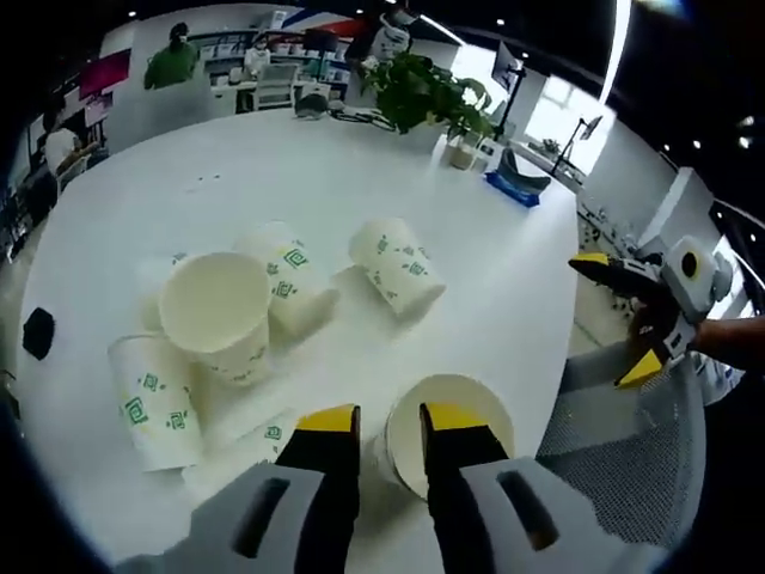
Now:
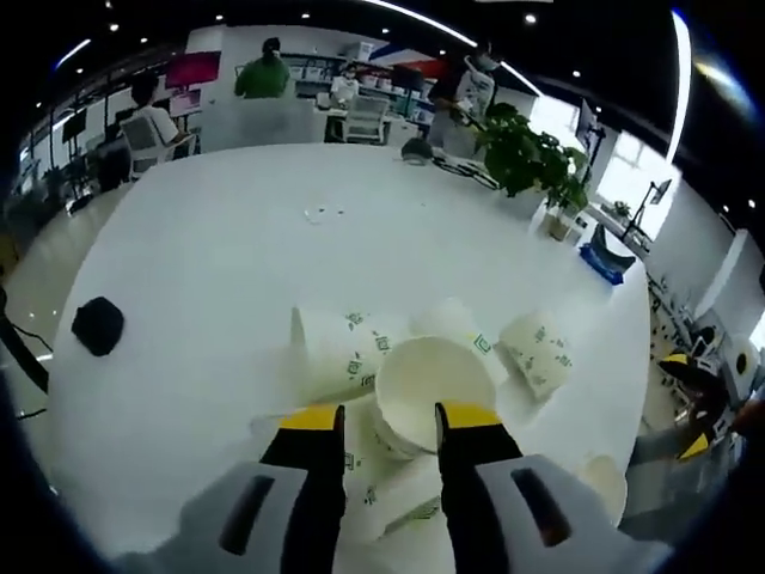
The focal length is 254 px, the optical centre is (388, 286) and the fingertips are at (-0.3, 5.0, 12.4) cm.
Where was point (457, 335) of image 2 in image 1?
[265, 251]
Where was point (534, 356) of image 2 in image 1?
[380, 270]
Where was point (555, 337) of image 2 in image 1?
[401, 245]
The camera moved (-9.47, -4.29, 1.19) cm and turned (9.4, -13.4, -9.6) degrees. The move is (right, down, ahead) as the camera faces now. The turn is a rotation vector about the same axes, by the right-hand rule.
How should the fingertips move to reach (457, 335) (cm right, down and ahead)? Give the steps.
In image 1: (265, 251)
Lens distortion: too large to triangulate
Estimated depth ≈ 18.3 cm
Right of the camera ≈ 5.2 cm
Down from the camera ≈ 3.6 cm
Offset = (right, down, depth) − fingertips = (5.2, 3.6, 18.3) − (-0.3, 5.0, 12.4) = (5.5, -1.4, 5.9) cm
Between the fingers? no
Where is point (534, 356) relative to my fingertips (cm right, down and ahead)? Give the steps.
In image 1: (380, 270)
Lens distortion: too large to triangulate
Estimated depth ≈ 20.7 cm
Right of the camera ≈ 14.1 cm
Down from the camera ≈ 6.7 cm
Offset = (right, down, depth) − fingertips = (14.1, 6.7, 20.7) − (-0.3, 5.0, 12.4) = (14.4, 1.7, 8.3) cm
Between the fingers? no
